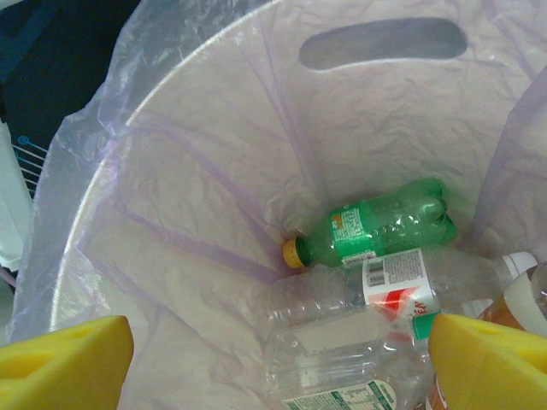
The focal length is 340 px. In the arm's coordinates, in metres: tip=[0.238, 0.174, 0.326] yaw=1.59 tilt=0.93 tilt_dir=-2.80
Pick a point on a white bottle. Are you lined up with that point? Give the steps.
White bottle: at (428, 279)
Where the gripper would land if lowered vertically: (368, 343)
Offset right in the picture ≈ 0.045 m
Offset up in the picture ≈ 0.044 m
Picture right, in the arm's axes = (cos(yaw), sin(yaw)) = (cos(1.59), sin(1.59)) = (-0.019, 1.000)
Picture up, in the arm's axes = (-sin(yaw), cos(yaw)) = (-1.000, -0.019)
Move = offset right × picture right + offset up × picture up = 0.045 × (-0.019, 1.000) + 0.044 × (-1.000, -0.019) = (-0.045, 0.044) m
Target = tip + move = (0.238, 0.174) + (-0.045, 0.044) = (0.193, 0.218) m
Distance to move = √((-0.045)² + 0.044²) = 0.063 m
Lined up (within 0.02 m)? 0.063 ≥ 0.02, so no
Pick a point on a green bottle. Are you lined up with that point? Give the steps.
Green bottle: at (405, 219)
Where the gripper would land if lowered vertically: (368, 343)
Offset right in the picture ≈ 0.036 m
Offset up in the picture ≈ 0.100 m
Picture right, in the arm's axes = (cos(yaw), sin(yaw)) = (cos(1.59), sin(1.59)) = (-0.019, 1.000)
Picture up, in the arm's axes = (-sin(yaw), cos(yaw)) = (-1.000, -0.019)
Move = offset right × picture right + offset up × picture up = 0.036 × (-0.019, 1.000) + 0.100 × (-1.000, -0.019) = (-0.101, 0.034) m
Target = tip + move = (0.238, 0.174) + (-0.101, 0.034) = (0.137, 0.208) m
Distance to move = √((-0.101)² + 0.034²) = 0.107 m
Lined up (within 0.02 m)? 0.107 ≥ 0.02, so no
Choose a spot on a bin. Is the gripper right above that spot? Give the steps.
Bin: at (209, 153)
Where the gripper would land if lowered vertically: (368, 343)
Offset right in the picture ≈ -0.081 m
Offset up in the picture ≈ 0.123 m
Picture right, in the arm's axes = (cos(yaw), sin(yaw)) = (cos(1.59), sin(1.59)) = (-0.019, 1.000)
Picture up, in the arm's axes = (-sin(yaw), cos(yaw)) = (-1.000, -0.019)
Move = offset right × picture right + offset up × picture up = -0.081 × (-0.019, 1.000) + 0.123 × (-1.000, -0.019) = (-0.121, -0.083) m
Target = tip + move = (0.238, 0.174) + (-0.121, -0.083) = (0.117, 0.091) m
Distance to move = √((-0.121)² + (-0.083)²) = 0.147 m
Lined up (within 0.02 m)? 0.147 ≥ 0.02, so no
